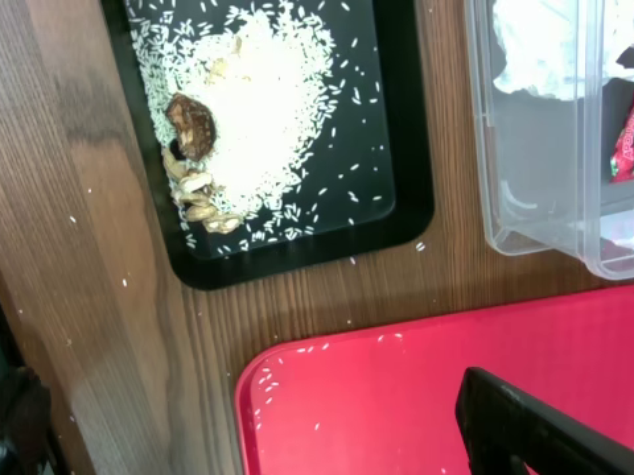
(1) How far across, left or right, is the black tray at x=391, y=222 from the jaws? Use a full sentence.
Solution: With respect to the gripper tips, the lateral displacement of the black tray at x=391, y=222 is 109 millimeters to the right.
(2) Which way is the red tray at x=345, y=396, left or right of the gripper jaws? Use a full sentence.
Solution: Relative to my fingers, the red tray at x=345, y=396 is on my right.
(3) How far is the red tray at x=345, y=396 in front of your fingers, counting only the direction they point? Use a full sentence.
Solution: Moving straight along its axis, the tool tip reaches the level of the red tray at x=345, y=396 after 209 millimeters.
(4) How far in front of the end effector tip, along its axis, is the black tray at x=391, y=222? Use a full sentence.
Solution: Along the gripper's pointing direction, the black tray at x=391, y=222 lies ahead of the fingertips by 240 millimeters.
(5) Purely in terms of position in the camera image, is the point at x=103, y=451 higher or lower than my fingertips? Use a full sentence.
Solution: The point at x=103, y=451 is lower in the camera image.
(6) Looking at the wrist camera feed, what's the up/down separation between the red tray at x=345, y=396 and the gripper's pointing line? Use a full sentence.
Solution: The up/down move of the end effector in its own frame that lines it up with the red tray at x=345, y=396 is 221 millimeters down.
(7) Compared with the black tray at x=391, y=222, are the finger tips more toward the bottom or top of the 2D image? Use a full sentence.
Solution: The finger tips are closer to the bottom edge than the black tray at x=391, y=222.
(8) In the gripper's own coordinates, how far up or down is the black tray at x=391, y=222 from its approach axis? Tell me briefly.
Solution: Shift 65 millimeters down.
